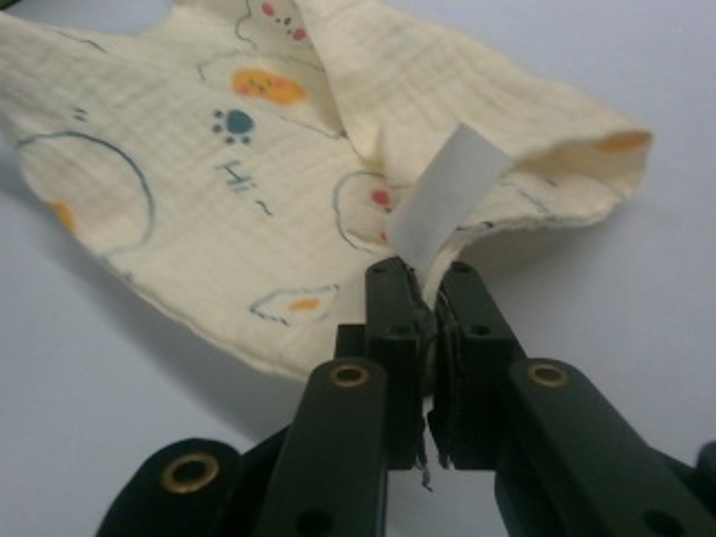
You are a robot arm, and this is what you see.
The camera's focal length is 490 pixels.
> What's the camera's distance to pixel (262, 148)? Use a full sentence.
The camera is separated from pixel (262, 148) by 20 centimeters.
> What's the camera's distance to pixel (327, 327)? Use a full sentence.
The camera is separated from pixel (327, 327) by 14 centimeters.
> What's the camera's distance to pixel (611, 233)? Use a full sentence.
The camera is separated from pixel (611, 233) by 19 centimeters.
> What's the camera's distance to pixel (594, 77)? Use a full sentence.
The camera is separated from pixel (594, 77) by 25 centimeters.
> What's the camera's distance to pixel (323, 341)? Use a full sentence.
The camera is separated from pixel (323, 341) by 13 centimeters.
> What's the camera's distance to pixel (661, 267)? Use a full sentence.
The camera is separated from pixel (661, 267) by 18 centimeters.
